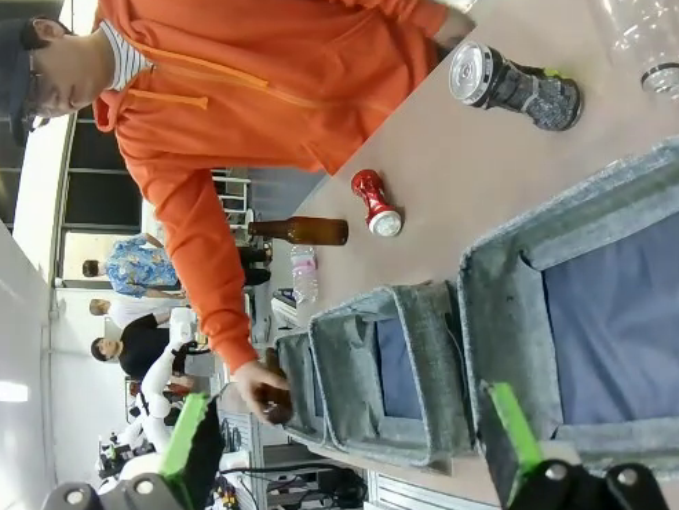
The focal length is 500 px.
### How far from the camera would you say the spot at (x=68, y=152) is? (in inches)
~223.3 inches

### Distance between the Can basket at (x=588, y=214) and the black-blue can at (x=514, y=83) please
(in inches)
~5.2 inches

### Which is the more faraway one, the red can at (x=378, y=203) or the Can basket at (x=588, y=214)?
The red can

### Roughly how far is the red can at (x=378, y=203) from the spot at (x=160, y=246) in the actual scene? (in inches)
~156.1 inches

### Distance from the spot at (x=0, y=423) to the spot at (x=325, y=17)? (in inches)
~158.2 inches

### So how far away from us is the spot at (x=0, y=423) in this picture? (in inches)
~124.9 inches

